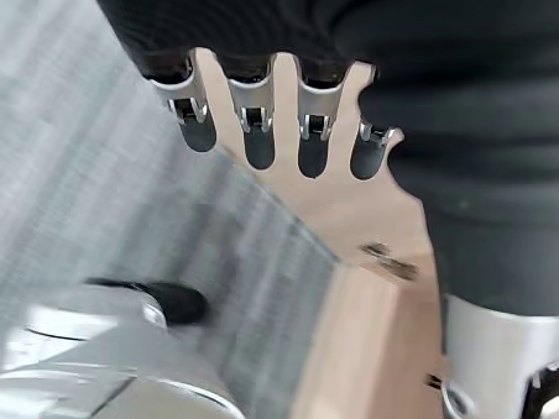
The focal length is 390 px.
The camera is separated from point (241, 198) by 666 millimeters.
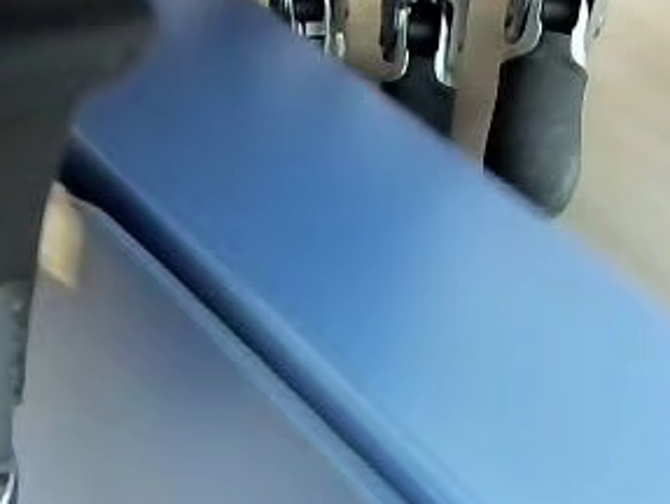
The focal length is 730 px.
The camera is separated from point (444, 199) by 100 millimeters.
